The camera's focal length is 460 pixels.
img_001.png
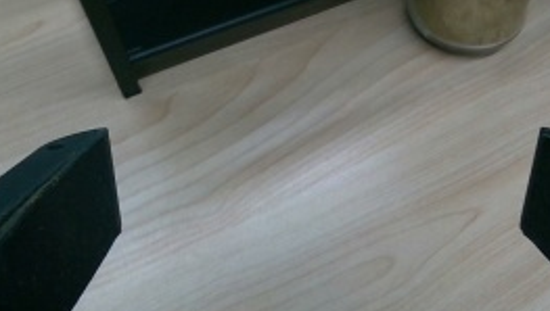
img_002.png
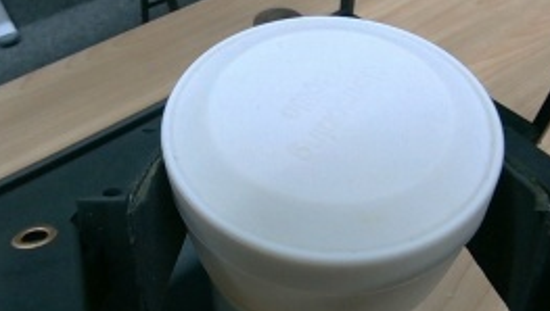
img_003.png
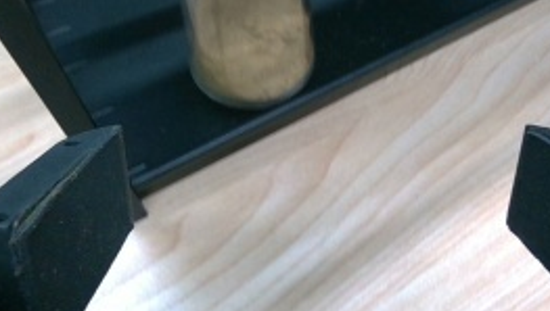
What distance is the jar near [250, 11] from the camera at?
The depth is 18.4 cm.
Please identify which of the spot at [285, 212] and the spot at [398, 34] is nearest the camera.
The spot at [285, 212] is nearer.
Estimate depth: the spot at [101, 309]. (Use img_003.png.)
The camera is 17.9 cm from the spot at [101, 309].
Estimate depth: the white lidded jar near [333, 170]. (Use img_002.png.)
The camera is 7.2 cm from the white lidded jar near [333, 170].
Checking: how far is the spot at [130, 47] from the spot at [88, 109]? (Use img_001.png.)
Close to 3.8 cm.
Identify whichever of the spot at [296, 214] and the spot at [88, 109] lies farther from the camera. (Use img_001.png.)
the spot at [88, 109]
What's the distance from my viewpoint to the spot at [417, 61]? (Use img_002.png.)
That's 8.8 cm.
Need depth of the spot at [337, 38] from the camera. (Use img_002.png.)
Looks like 9.3 cm.
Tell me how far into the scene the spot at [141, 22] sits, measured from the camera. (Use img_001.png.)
Close to 23.9 cm.
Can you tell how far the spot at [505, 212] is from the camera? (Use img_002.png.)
8.4 cm, roughly.
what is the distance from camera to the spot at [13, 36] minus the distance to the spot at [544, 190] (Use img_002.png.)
Something like 171.0 cm.
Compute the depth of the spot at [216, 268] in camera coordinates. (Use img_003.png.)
That's 18.5 cm.
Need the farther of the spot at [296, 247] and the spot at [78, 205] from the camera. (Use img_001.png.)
I'd go with the spot at [296, 247].
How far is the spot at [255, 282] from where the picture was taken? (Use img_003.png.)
18.0 cm, roughly.
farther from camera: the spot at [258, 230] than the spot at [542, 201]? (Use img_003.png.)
yes
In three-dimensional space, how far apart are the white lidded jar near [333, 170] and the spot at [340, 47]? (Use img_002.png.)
Around 3.1 cm.
